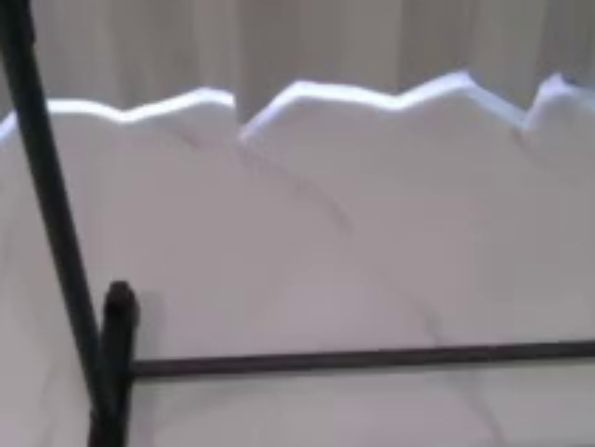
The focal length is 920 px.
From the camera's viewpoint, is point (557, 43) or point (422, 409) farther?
point (557, 43)

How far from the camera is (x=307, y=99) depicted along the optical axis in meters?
1.414

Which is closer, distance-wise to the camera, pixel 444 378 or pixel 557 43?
pixel 444 378

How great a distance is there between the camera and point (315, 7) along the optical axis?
1331 millimetres

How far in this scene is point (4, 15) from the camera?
1.890ft

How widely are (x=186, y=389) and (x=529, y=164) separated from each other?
0.607 meters

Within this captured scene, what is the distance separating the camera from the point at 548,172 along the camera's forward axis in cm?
129.0

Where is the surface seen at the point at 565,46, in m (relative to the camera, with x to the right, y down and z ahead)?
(0.393, -0.258, 1.374)

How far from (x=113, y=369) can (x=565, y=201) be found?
64.8cm

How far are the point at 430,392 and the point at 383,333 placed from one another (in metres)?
0.099

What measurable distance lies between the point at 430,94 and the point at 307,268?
424mm

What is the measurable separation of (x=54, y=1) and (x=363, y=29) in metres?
0.445

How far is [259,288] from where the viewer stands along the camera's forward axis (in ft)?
3.644

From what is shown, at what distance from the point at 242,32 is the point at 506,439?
68.3 cm

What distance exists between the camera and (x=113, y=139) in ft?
4.430

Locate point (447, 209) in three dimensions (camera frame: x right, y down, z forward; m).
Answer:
(0.200, -0.017, 1.225)

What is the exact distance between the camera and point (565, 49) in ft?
4.522

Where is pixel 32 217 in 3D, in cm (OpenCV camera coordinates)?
(-35.6, -0.7, 120.5)

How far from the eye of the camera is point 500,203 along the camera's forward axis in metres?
1.236

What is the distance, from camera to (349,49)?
1.370 m
